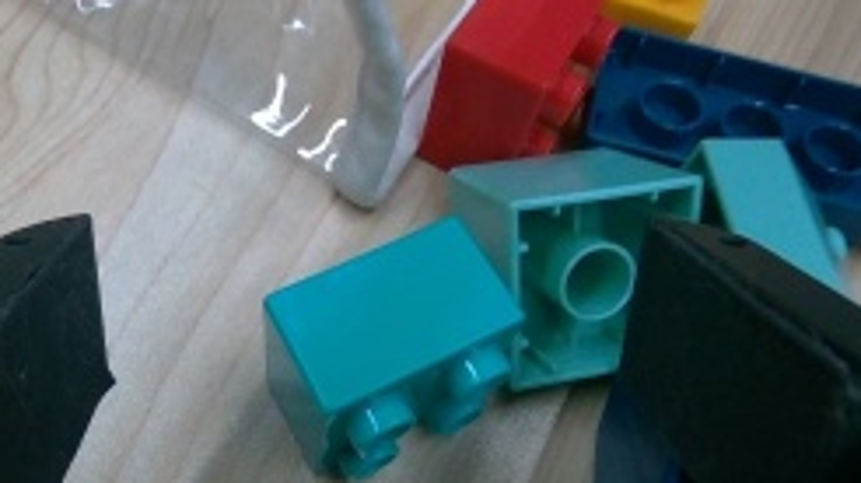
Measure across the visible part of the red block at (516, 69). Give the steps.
Actual size ≈ 2.4 cm
Edge pixels: (450, 38), (579, 100)
Apparent size = √((579 - 450)² + (100 - 38)²) = 143 px
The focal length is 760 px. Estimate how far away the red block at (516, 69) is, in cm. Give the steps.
Distance = focal length · actual size / apparent size = 760 · 2.4 / 143 = 12.8 cm
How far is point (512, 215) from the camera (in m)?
0.11
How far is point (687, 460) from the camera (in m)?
0.09
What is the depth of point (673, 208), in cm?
12.2
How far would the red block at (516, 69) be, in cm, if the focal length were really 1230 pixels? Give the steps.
Distance = focal length · actual size / apparent size = 1230 · 2.4 / 143 = 20.6 cm
